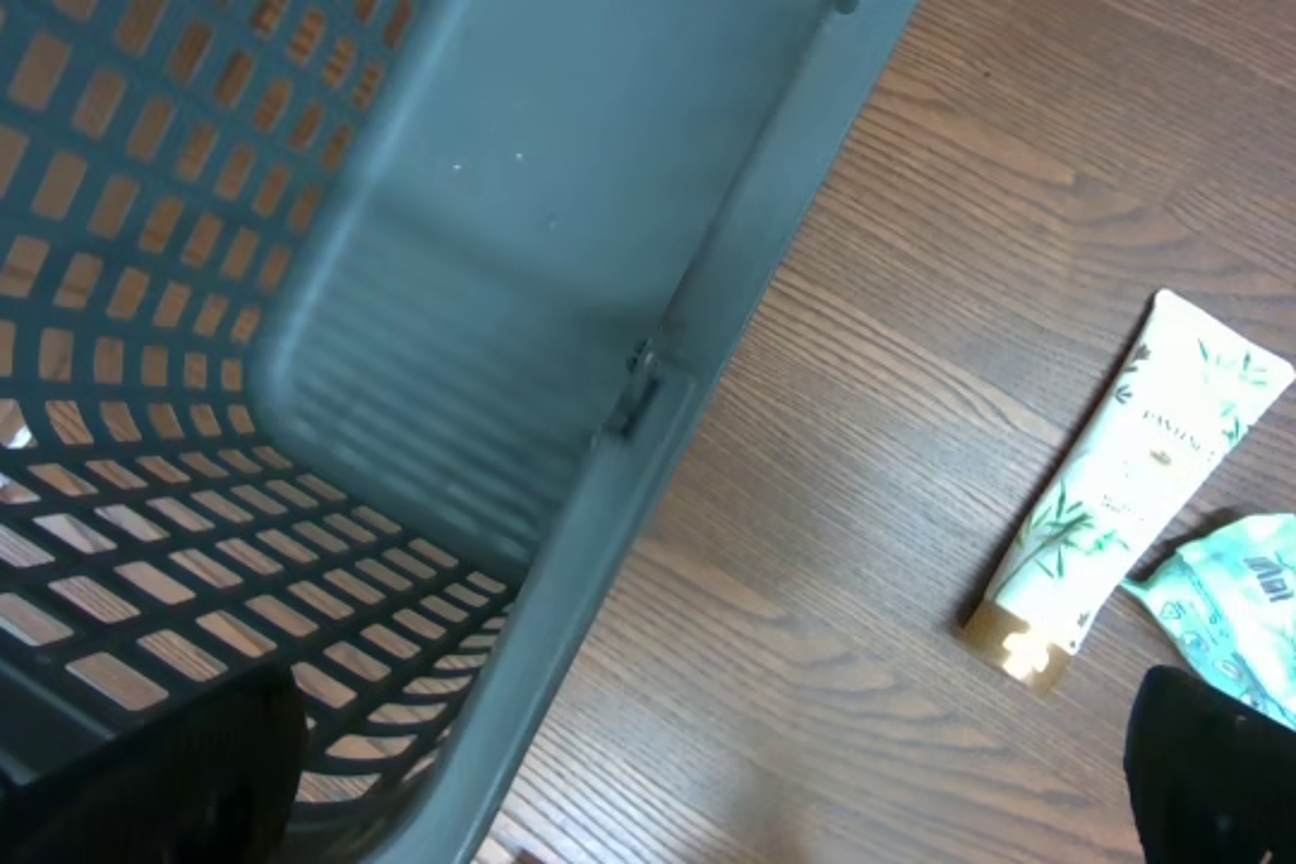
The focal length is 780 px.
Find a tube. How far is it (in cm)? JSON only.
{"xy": [1198, 382], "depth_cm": 39.0}
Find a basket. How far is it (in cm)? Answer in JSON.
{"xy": [361, 238], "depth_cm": 46.3}
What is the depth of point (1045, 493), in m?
0.400
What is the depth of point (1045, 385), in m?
0.417
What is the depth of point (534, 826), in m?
0.444
